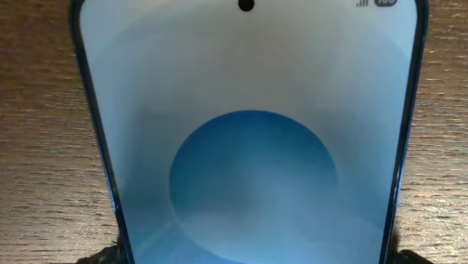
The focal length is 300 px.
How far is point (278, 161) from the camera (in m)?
0.078
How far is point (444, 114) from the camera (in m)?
0.082
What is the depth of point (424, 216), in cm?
9.4
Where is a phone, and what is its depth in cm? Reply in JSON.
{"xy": [251, 82], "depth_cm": 7.1}
